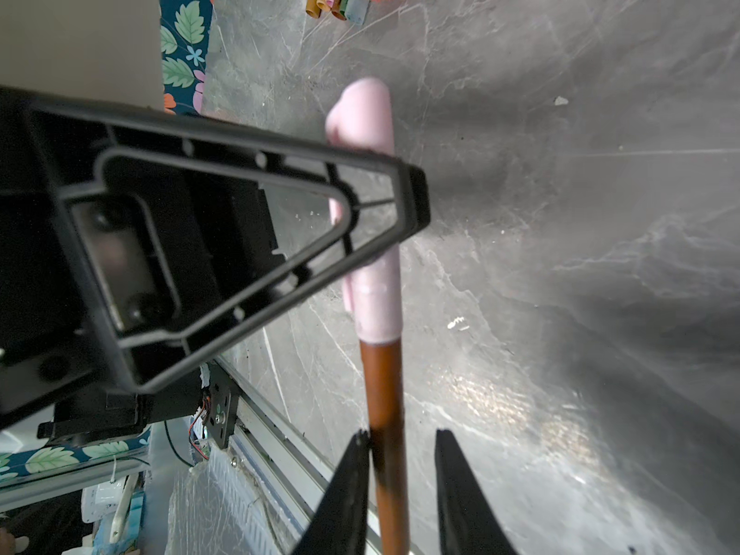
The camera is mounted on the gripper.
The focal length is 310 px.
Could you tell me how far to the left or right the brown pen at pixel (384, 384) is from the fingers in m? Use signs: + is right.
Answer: -0.003
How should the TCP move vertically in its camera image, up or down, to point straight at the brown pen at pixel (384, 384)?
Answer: up
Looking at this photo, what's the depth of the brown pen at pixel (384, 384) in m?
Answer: 0.083
